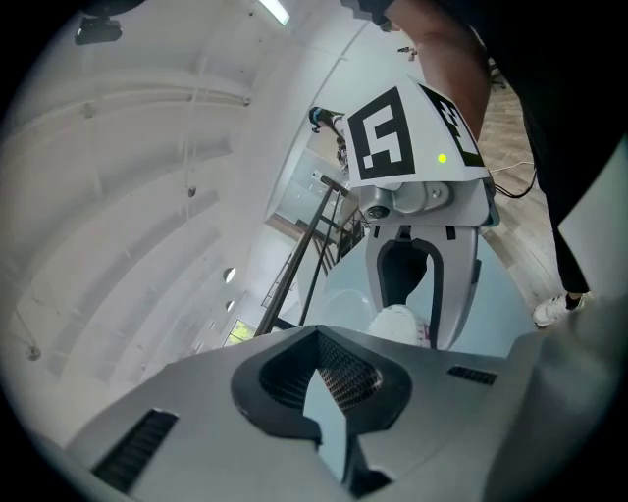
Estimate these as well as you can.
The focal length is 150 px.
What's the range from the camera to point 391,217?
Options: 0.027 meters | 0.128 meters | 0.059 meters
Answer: 0.128 meters
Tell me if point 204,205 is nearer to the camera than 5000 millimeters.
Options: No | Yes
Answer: Yes
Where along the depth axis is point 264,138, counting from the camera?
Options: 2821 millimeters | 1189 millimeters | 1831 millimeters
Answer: 2821 millimeters
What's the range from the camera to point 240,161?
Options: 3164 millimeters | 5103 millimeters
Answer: 3164 millimeters
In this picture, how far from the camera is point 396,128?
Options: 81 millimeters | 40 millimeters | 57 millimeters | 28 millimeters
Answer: 81 millimeters
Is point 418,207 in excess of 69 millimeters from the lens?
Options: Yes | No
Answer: Yes
